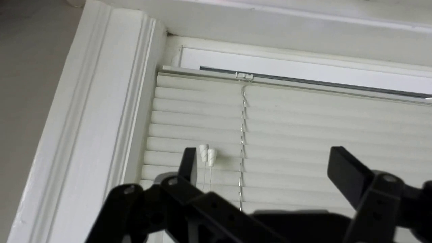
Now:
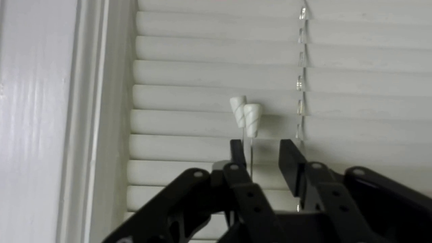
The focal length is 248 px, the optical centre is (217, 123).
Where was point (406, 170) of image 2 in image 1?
[303, 193]
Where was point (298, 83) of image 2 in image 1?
[241, 140]
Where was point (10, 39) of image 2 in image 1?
[89, 110]
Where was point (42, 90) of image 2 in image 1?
[101, 136]
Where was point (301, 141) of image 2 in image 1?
[241, 172]
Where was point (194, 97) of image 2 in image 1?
[181, 145]
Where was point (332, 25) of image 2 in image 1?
[259, 110]
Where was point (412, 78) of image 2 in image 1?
[303, 140]
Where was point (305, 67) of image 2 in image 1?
[244, 132]
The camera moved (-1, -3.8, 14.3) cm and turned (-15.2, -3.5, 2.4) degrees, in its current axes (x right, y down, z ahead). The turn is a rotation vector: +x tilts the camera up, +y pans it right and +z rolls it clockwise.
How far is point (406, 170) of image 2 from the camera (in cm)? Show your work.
In image 1: (303, 193)
Lens distortion: small
Without the rotation = (303, 193) rotated by (15.2, 3.5, -2.4) degrees = (318, 122)
Disparity in x = 318 - 406 = -88 px
Pixels from centre = 318 - 217 = 101 px
Depth = (focal length * move right - pixels from centre * move ahead) / disparity = (248 * (-1) - 101 * 14.3) / (-88) = (-248 - 1444.3) / (-88) = -1692.3 / (-88) = 19.2 cm
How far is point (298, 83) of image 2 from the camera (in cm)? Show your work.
In image 1: (241, 140)
Lens distortion: small
Without the rotation = (241, 140) rotated by (15.2, 3.5, -2.4) degrees = (256, 72)
Disparity in x = 256 - 298 = -42 px
Pixels from centre = 256 - 217 = 39 px
Depth = (focal length * move right - pixels from centre * move ahead) / disparity = (248 * (-1) - 39 * 14.3) / (-42) = (-248 - 557.7) / (-42) = -805.7 / (-42) = 19.2 cm
